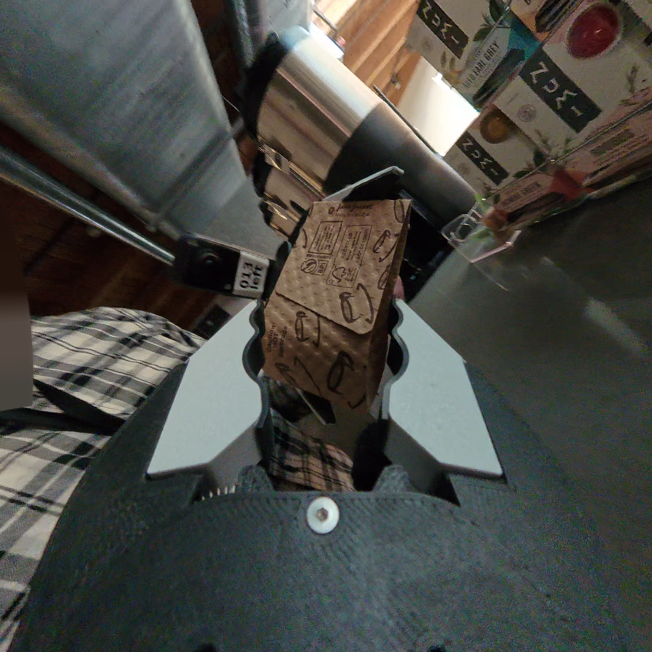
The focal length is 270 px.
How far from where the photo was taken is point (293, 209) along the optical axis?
83.9 centimetres

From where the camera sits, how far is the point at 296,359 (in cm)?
14.5

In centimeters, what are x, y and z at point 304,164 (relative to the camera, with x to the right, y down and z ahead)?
(-4.7, -35.9, 60.7)

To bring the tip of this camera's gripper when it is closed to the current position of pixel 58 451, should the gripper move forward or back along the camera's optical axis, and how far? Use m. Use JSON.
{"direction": "forward", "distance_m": 0.055}

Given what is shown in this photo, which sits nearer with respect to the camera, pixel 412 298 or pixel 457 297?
pixel 457 297

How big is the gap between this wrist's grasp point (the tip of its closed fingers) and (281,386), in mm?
256

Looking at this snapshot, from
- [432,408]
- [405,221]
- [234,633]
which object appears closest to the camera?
[234,633]

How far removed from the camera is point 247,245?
65.36 inches

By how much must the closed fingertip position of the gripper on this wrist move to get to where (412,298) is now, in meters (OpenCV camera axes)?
(0.184, -0.043, 0.431)

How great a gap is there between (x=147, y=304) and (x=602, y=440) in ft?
17.089

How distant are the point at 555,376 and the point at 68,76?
1798 mm

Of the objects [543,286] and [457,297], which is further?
[457,297]

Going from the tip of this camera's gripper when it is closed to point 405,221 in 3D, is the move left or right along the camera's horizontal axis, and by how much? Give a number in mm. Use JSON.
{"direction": "right", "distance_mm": 37}

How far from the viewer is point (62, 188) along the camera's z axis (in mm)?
1530

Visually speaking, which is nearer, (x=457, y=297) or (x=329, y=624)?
(x=329, y=624)

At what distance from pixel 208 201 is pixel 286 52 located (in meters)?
2.377

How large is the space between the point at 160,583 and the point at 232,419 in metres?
0.033

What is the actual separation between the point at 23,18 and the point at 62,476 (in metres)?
1.540

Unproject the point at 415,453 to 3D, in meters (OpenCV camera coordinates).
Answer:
(0.022, 0.031, 0.066)

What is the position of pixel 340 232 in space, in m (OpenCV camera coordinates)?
(0.008, -0.051, 0.147)

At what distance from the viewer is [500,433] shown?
0.068 meters

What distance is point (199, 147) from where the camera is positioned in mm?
1975

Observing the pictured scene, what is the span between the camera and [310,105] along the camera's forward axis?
542 mm

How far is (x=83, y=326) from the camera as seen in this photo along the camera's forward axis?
32.3cm

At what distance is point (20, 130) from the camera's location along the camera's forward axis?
1161 millimetres

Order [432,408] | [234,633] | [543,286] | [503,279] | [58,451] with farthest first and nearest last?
1. [503,279]
2. [543,286]
3. [58,451]
4. [432,408]
5. [234,633]

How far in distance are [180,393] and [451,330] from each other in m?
0.343
